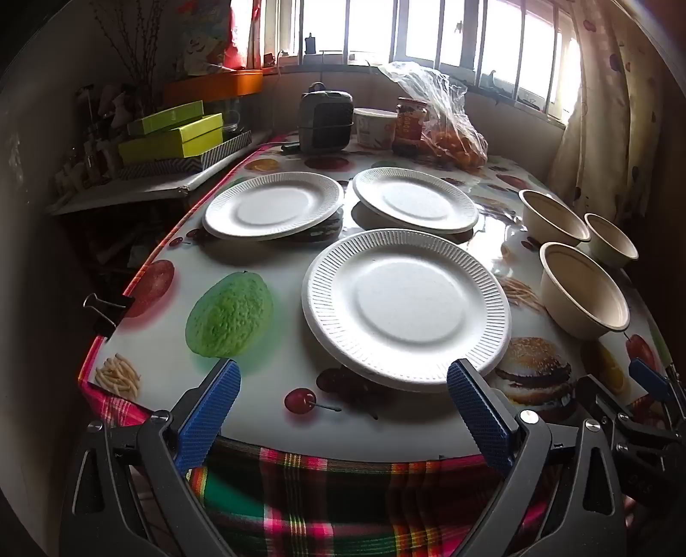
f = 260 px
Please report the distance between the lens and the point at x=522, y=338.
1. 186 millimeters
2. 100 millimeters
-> 1
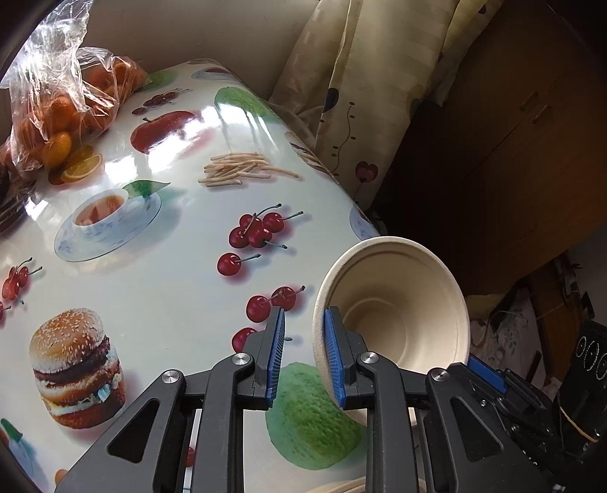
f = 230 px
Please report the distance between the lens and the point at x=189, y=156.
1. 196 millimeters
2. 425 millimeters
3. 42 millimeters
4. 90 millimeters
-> 1
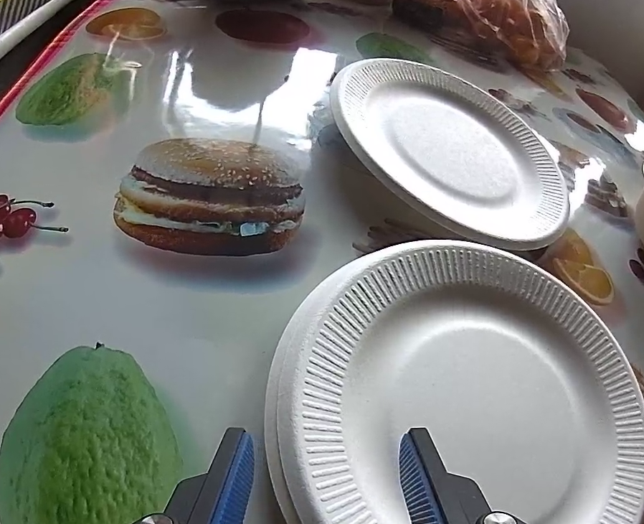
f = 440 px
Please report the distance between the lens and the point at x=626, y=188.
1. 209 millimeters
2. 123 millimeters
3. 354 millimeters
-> 3
